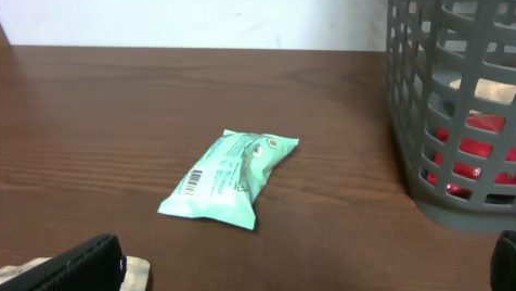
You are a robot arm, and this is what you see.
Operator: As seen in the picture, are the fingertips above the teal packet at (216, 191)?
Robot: No.
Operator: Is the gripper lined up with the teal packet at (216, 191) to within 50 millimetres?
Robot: No
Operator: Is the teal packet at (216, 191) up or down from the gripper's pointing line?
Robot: Down.
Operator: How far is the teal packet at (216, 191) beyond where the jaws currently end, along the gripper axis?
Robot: Approximately 169 millimetres.
